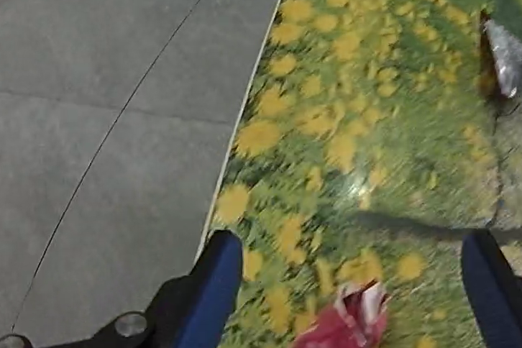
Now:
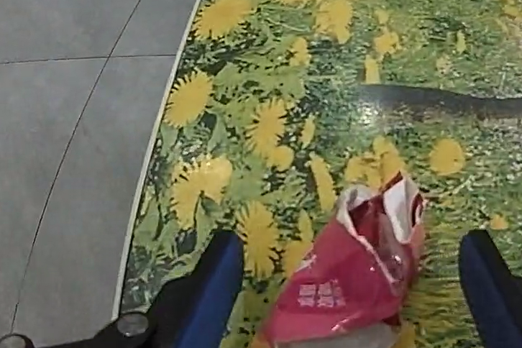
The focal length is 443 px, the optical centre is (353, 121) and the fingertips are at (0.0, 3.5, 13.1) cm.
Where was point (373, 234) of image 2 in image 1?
[355, 314]
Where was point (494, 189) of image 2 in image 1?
[438, 292]
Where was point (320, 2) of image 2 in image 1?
[332, 136]
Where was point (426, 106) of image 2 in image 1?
[400, 228]
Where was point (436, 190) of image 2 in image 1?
[399, 289]
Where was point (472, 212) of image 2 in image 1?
[420, 307]
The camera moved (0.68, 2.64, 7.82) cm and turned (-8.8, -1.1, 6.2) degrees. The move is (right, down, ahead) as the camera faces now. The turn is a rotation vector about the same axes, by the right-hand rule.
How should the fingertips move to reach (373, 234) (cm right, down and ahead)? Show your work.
Match in image 1: (355, 314)
Lens distortion: too large to triangulate
Estimated depth ≈ 11.2 cm
Right of the camera = (x - centre x) * depth / focal length = (373 - 353) * 11.2 / 443 = 0.5 cm
Down from the camera = (y - centre y) * depth / focal length = (234 - 121) * 11.2 / 443 = 2.9 cm
Offset = (right, down, depth) - fingertips = (0.5, 2.9, 11.2) - (0.0, 3.5, 13.1) = (0.5, -0.6, -1.9) cm
If I closed now, would that point be between the fingertips? maybe
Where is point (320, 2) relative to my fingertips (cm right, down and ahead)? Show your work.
Match in image 1: (332, 136)
Lens distortion: small
With the camera's turn undone = (332, 136) rotated by (8.8, 1.1, -6.2) degrees = (338, 70)
Shift in y = 70 - 2 = 68 px
Pixels from centre = 70 - 121 = -51 px
Depth = (focal length * move down - pixels from centre * move ahead) / shift = (443 * 2.64 - (-51) * 7.82) / 68 = (1169.52 - (-398.82)) / 68 = 1568.34 / 68 = 23.1 cm
Right of the camera ≈ -1.8 cm
Down from the camera ≈ -6.4 cm
Offset = (right, down, depth) - fingertips = (-1.8, -6.4, 23.1) - (0.0, 3.5, 13.1) = (-1.8, -9.9, 10.0) cm
If I closed now, would that point be between the fingertips? no
